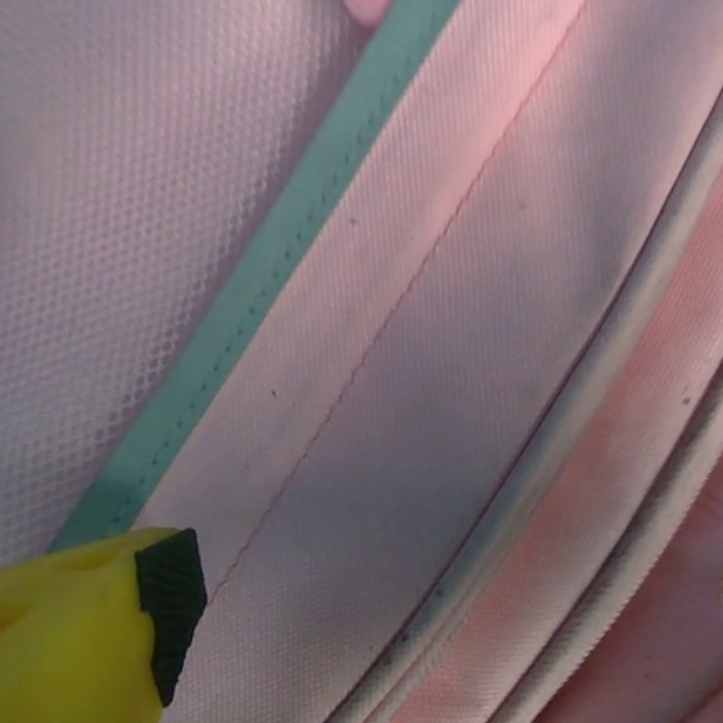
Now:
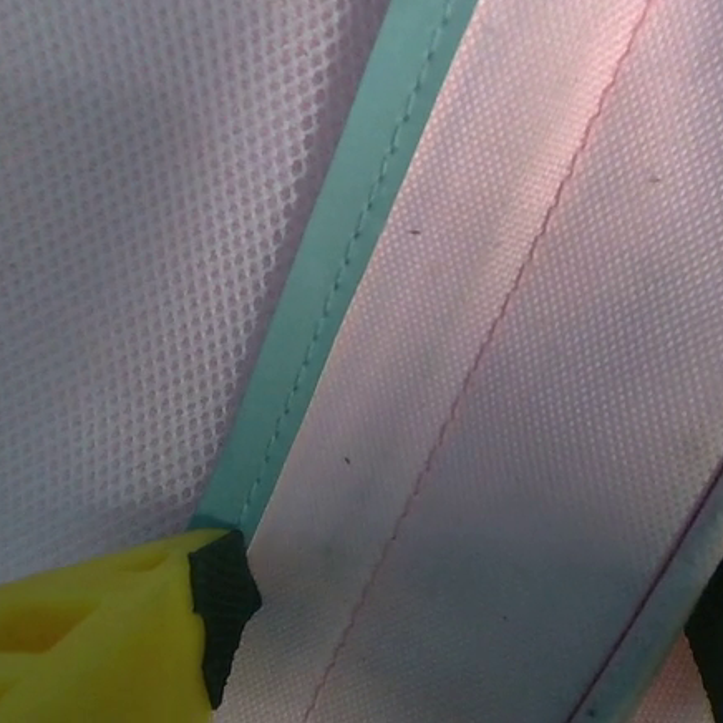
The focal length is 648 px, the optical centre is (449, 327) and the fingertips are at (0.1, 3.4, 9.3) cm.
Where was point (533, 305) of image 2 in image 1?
[431, 285]
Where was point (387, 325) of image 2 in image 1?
[321, 289]
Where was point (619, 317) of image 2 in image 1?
[490, 297]
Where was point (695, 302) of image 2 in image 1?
[541, 291]
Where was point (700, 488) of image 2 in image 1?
[533, 420]
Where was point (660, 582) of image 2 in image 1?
[501, 490]
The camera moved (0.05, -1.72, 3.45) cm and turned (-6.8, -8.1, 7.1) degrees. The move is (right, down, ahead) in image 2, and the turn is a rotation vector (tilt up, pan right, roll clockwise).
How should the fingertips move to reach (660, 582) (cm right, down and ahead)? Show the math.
Same point in image 1: (501, 490)
Lens distortion: small
Corrected for the turn = (501, 490) rotated by (6.8, 8.1, -7.1) degrees = (608, 400)
Disparity in y = 400 - 582 = -182 px
Pixels from centre = 400 - 327 = 73 px
Depth = (focal length × move down - pixels from centre × move ahead) / disparity = (648 × (-1.72) - 73 × 3.45) / (-182) = (-1114.56 - 251.85) / (-182) = -1366.41 / (-182) = 7.5 cm
Right of the camera = (x - centre x) × depth / focal length = (660 - 449) × 7.5 / 648 = 2.4 cm
Down from the camera = (y - centre y) × depth / focal length = (582 - 327) × 7.5 / 648 = 3.0 cm
From the fingertips = (right, down, depth) - fingertips = (2.4, 3.0, 7.5) - (0.1, 3.4, 9.3) = (2.3, -0.4, -1.8) cm
Between the fingers? maybe
